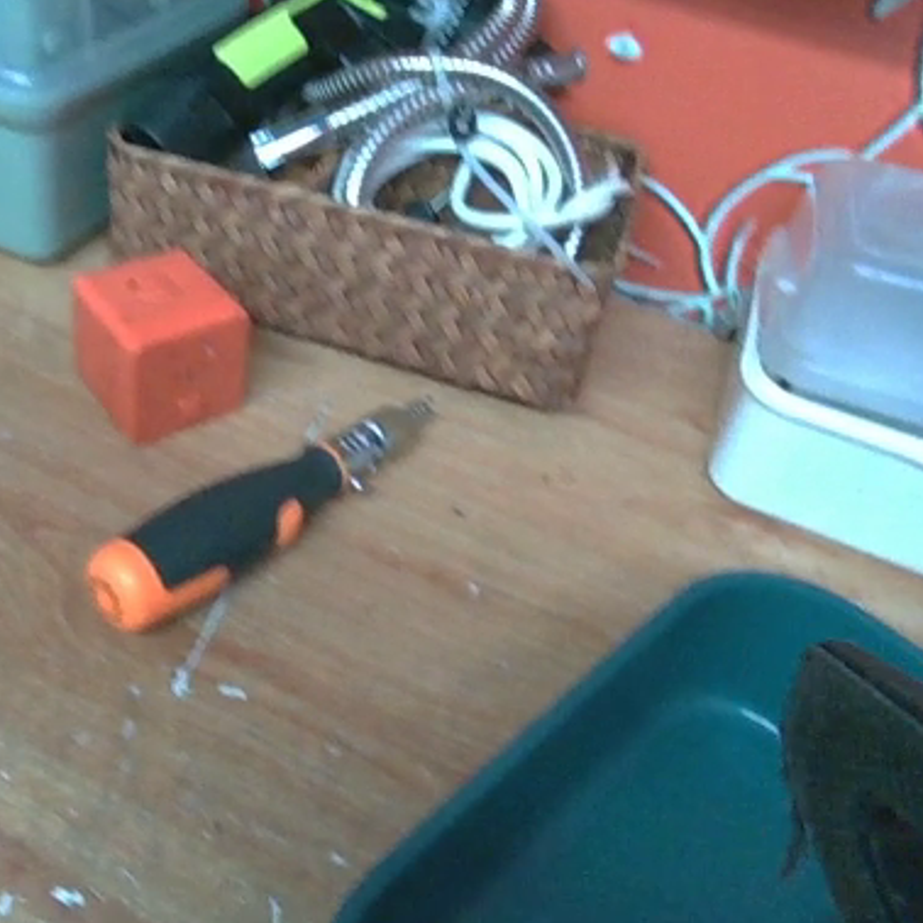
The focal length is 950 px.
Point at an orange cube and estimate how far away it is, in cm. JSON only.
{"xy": [159, 330], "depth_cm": 40.3}
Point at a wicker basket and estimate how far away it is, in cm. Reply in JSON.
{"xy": [411, 294], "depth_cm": 45.9}
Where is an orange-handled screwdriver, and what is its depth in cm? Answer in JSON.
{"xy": [203, 540], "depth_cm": 35.0}
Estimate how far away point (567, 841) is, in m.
0.312
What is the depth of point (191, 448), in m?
0.435
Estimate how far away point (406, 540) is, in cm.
41.0
